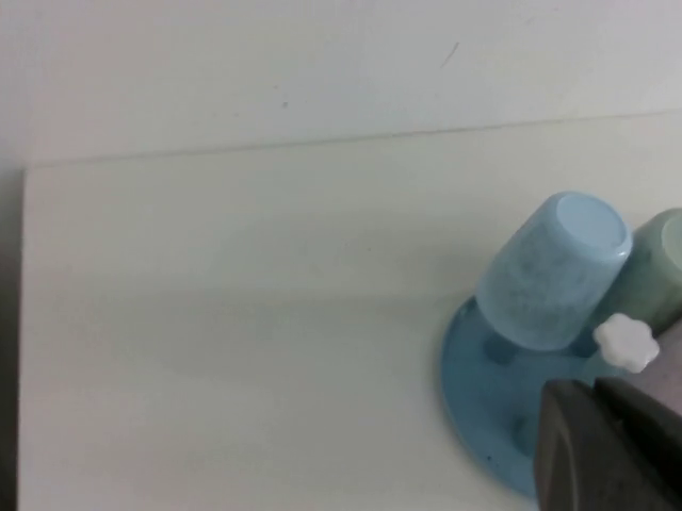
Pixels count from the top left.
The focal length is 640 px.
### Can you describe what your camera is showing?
Pastel cups are grouped on a round blue base with a white knob, on a pale surface, with part of a dark gripper at the lower right.

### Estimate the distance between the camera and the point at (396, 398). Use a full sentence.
The distance from the camera to the point at (396, 398) is 18 inches.

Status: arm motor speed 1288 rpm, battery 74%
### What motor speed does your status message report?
1288 rpm

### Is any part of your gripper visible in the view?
Yes, part of the dark gripper is visible.

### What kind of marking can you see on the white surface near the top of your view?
There is a short, thin dark scratch-like line and a small dark speck.

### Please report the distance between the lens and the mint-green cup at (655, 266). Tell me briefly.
The mint-green cup at (655, 266) sits 15 inches from the camera.

